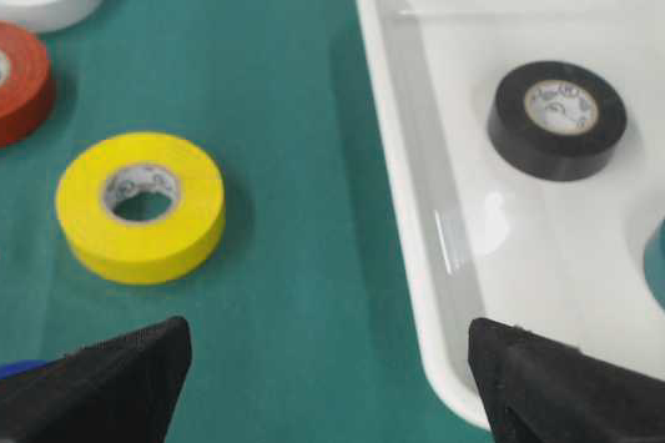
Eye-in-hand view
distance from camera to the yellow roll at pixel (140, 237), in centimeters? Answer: Around 35.1cm.
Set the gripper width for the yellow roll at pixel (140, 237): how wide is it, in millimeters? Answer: It measures about 73mm.
